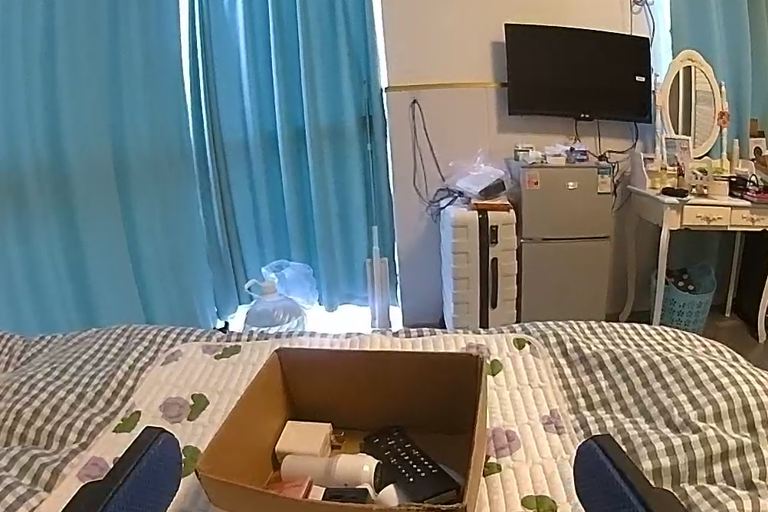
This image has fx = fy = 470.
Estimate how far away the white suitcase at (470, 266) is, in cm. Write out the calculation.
Real size ≈ 30.9 cm
Edge pixels: (442, 267), (517, 265)
Apparent size = sqrt((517 - 442)^2 + (267 - 265)^2) = 75 px
Distance = focal length * real size / apparent size = 470 * 30.9 / 75 = 193.6 cm
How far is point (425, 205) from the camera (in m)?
2.240
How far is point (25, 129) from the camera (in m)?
1.037
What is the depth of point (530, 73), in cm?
189.9
